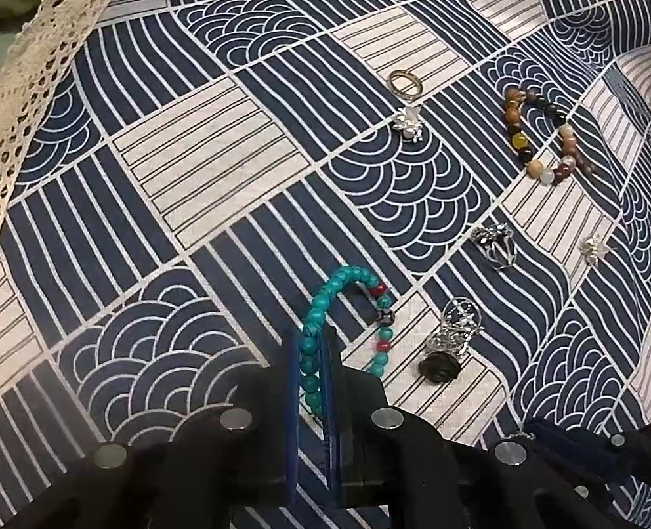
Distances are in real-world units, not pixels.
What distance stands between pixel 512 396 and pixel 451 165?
0.13 m

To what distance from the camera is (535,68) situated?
0.872 ft

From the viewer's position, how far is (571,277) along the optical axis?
0.21 metres

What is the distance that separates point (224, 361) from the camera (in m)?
0.15

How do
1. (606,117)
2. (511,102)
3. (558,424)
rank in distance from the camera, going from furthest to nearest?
(606,117)
(511,102)
(558,424)

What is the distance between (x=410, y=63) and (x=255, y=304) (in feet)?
0.59

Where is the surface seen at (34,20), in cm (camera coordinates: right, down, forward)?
(-13.9, -11.6, 13.0)

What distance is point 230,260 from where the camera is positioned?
168 millimetres

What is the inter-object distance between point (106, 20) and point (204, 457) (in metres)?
0.23

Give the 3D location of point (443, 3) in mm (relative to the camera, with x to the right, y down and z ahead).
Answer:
(100, -208, 269)

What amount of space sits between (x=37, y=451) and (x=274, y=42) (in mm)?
248

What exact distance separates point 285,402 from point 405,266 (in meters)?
0.11

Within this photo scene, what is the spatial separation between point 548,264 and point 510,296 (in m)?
0.04

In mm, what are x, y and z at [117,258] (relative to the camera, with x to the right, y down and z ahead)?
(-89, -1, 157)

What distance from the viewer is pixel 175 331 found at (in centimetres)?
15.4

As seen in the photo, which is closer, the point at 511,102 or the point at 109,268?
the point at 109,268

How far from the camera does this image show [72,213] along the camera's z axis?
158 millimetres

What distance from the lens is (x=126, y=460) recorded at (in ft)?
0.21

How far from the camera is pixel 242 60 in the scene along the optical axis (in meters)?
0.21

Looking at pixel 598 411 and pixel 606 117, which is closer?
pixel 598 411

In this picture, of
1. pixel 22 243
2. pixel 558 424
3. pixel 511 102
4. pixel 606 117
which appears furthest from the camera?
pixel 606 117

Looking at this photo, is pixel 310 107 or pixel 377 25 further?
pixel 377 25

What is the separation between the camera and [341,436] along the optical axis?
3.10 inches
